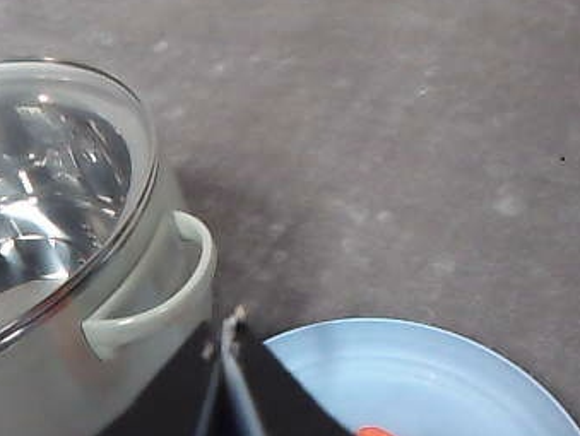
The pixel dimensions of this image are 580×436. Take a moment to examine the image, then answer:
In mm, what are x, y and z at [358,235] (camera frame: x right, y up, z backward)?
(43, -11, -494)

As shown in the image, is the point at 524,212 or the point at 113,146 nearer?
the point at 113,146

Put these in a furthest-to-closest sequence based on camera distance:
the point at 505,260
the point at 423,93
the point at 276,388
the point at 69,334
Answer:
the point at 423,93 > the point at 505,260 > the point at 69,334 > the point at 276,388

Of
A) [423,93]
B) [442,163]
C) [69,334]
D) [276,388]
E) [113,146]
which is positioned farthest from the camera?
[423,93]

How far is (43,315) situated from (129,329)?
0.03 m

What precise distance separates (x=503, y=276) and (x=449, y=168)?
0.10 meters

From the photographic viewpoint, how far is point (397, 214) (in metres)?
0.50

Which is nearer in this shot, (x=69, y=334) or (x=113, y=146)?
(x=69, y=334)

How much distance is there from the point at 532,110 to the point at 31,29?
511 millimetres

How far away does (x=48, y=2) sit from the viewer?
2.722ft

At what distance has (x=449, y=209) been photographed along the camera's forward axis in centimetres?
49.8

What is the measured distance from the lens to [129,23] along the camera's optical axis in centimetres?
76.1

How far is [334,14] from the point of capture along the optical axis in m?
0.70

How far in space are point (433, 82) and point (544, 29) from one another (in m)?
0.11

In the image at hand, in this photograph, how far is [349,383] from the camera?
409 millimetres

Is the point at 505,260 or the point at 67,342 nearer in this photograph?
the point at 67,342

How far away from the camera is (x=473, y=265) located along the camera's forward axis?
1.517 ft

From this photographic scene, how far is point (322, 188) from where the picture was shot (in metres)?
0.53

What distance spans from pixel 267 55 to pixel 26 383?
42.9 cm

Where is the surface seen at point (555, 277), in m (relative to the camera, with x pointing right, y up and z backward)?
(0.147, -0.033, -0.447)

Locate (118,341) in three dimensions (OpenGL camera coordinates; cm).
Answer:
(-7.0, -5.0, -31.1)

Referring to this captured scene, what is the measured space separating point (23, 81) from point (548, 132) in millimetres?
344

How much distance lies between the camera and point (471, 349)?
0.39 metres
